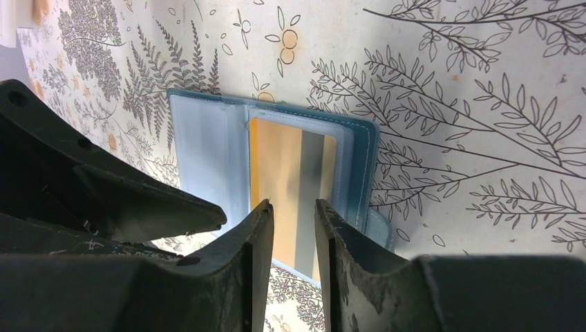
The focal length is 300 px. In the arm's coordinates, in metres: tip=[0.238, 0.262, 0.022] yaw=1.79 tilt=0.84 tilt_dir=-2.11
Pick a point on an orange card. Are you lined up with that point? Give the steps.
Orange card: pixel (283, 176)
Where the gripper would land if lowered vertically: (305, 199)
Error right in the image ≈ -0.014 m
Error up in the image ≈ 0.009 m
Image right, in the arm's axes = (cos(yaw), sin(yaw)) = (cos(1.79), sin(1.79)) = (-0.217, 0.976)
Image up, in the arm's axes = (-sin(yaw), cos(yaw)) = (-0.976, -0.217)
Move = error right * image right + error up * image up = -0.014 * (-0.217, 0.976) + 0.009 * (-0.976, -0.217) = (-0.006, -0.016) m
Goal = tip + move = (0.238, 0.262) + (-0.006, -0.016) = (0.232, 0.246) m
Distance to move = sqrt((-0.006)^2 + (-0.016)^2) = 0.017 m
Lined up (within 0.02 m)? 0.017 < 0.02, so yes
